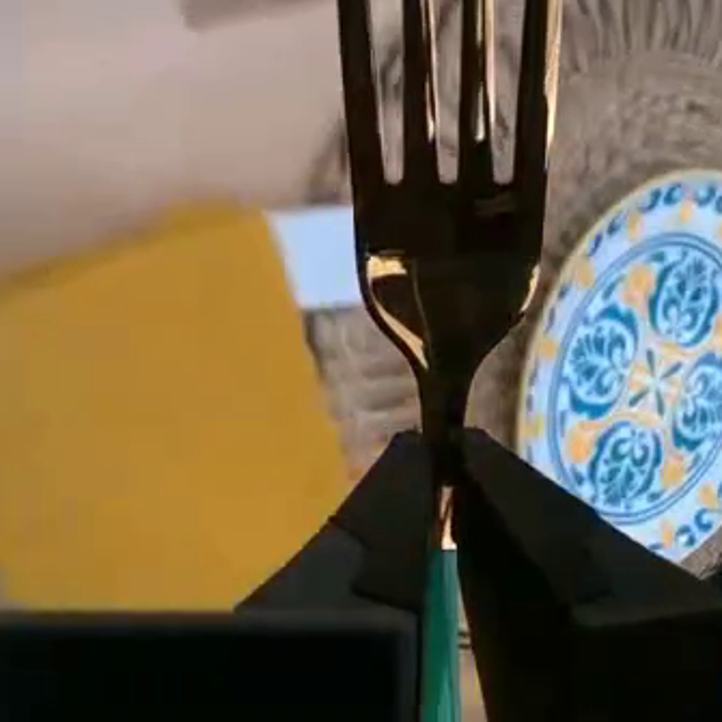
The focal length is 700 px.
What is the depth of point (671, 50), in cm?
32.1
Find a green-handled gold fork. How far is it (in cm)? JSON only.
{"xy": [449, 235], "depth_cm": 10.1}
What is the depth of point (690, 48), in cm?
32.7
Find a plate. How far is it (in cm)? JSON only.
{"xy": [664, 345], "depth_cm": 34.8}
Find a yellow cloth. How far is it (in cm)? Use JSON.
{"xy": [108, 384], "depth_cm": 22.3}
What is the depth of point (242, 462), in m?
0.254
